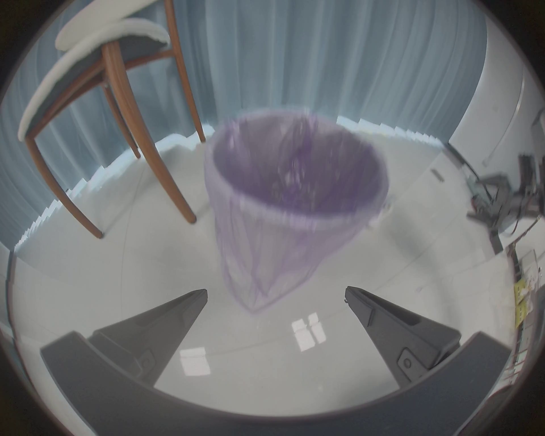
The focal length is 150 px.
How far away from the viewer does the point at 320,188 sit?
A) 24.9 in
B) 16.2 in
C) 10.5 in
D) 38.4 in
C

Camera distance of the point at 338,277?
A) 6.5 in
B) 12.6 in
B

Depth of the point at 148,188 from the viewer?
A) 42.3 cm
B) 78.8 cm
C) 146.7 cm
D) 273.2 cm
A

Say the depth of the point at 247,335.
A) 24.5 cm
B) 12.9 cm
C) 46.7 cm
A

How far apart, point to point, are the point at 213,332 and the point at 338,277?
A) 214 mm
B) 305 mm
B

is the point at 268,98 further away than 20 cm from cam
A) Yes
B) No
A

